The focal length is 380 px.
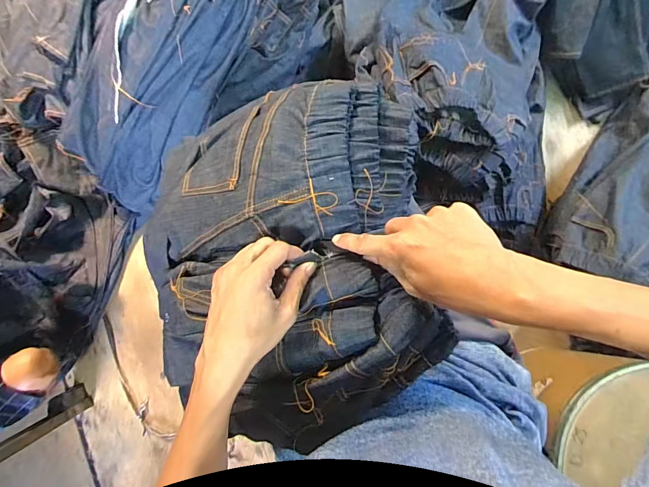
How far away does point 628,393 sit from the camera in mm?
622

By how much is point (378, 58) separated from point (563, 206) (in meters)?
0.613

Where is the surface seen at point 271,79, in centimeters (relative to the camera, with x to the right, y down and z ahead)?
(-12.8, -39.1, 89.9)

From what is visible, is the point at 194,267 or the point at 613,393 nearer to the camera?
the point at 194,267

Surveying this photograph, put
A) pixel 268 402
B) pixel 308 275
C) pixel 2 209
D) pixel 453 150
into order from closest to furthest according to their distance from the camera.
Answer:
pixel 308 275
pixel 268 402
pixel 453 150
pixel 2 209

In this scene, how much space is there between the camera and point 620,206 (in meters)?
0.897

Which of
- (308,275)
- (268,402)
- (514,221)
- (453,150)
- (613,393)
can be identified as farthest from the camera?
(514,221)

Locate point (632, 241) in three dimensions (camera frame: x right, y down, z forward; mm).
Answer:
(685, -4, 864)

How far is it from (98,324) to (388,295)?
1082 mm

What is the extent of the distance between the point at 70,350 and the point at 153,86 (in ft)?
2.713

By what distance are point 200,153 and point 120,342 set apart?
34.51 inches

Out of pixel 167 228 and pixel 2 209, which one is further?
pixel 2 209

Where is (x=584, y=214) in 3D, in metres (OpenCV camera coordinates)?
(0.619, -0.069, 0.922)

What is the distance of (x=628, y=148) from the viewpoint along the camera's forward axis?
103.3 cm

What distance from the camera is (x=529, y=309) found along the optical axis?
0.979 feet

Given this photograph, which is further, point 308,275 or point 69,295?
point 69,295

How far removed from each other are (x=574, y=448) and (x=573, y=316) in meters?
0.474

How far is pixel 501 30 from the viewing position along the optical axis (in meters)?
0.933

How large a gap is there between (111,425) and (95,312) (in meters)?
0.366

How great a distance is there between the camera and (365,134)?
1.402 feet

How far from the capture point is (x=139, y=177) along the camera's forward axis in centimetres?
101.3

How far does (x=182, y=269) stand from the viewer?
477 mm

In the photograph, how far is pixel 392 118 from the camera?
43.8cm
